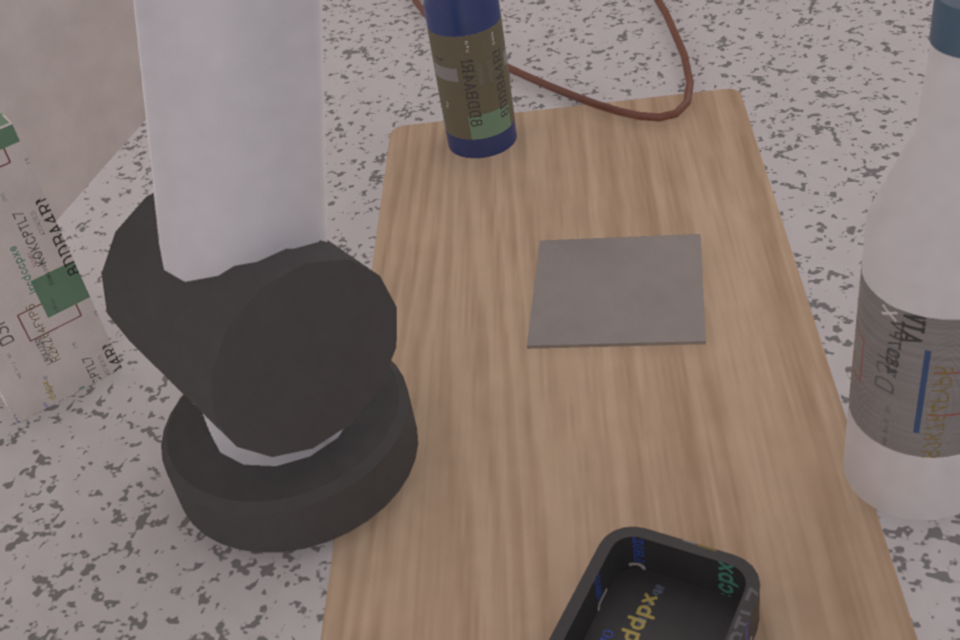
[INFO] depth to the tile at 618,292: 64.9 cm
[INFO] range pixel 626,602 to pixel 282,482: 16.2 cm
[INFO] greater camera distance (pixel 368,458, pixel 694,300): Pixel 694,300
